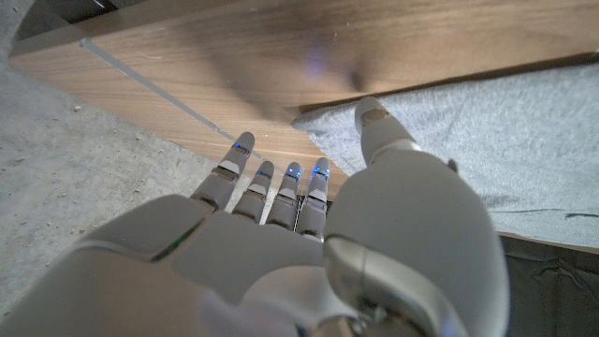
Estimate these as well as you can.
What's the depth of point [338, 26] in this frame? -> 108 mm
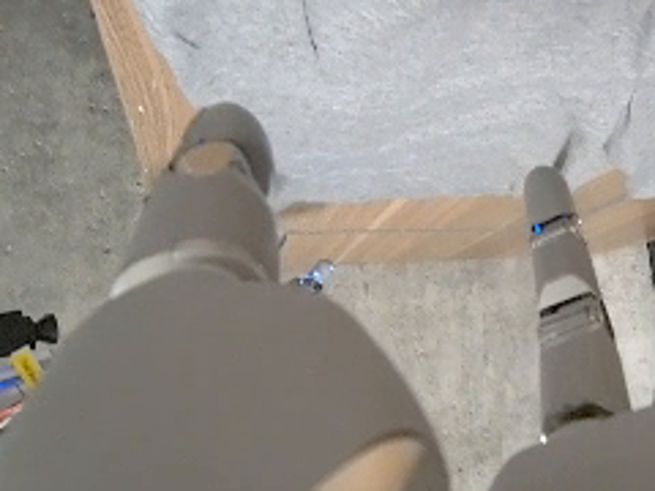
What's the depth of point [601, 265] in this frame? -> 986 mm
